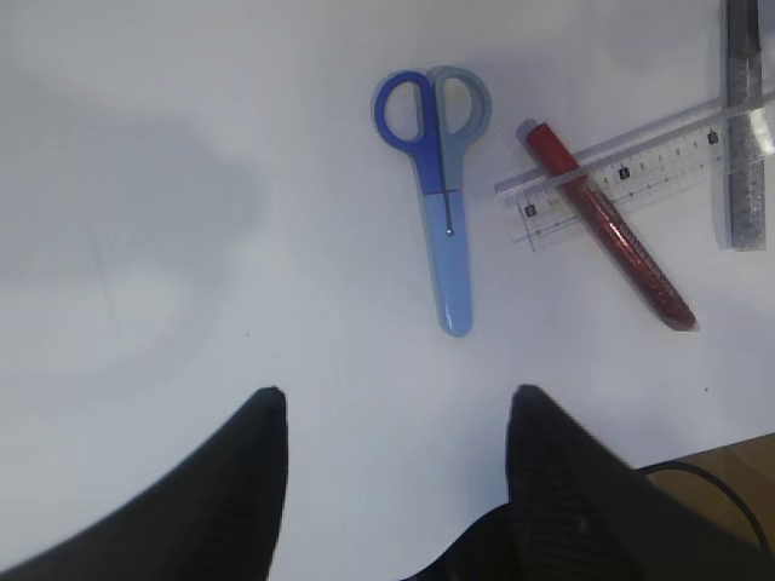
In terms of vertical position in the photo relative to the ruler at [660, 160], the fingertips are further down.
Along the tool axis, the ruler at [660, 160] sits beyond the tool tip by 18.7 cm.
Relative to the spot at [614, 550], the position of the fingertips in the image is higher.
